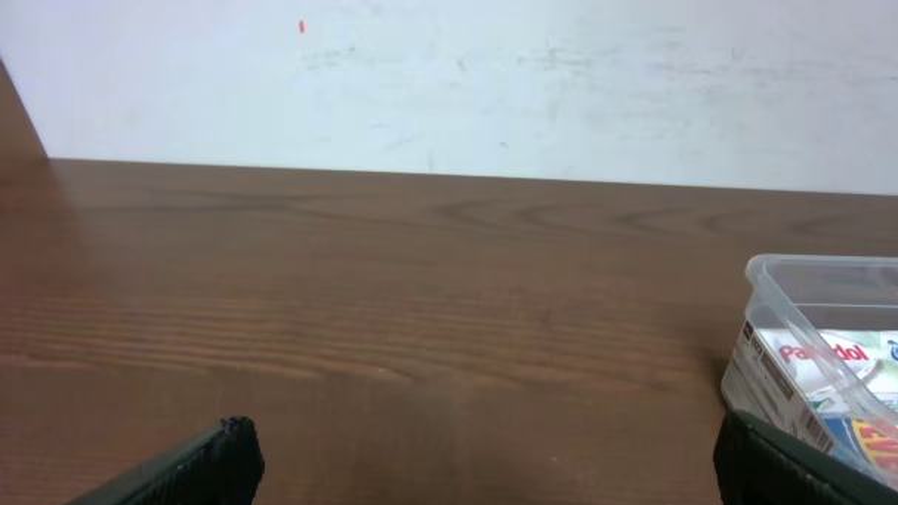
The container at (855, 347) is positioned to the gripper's right.
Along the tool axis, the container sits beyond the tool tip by 156 mm.
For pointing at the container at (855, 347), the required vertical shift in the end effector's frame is down.
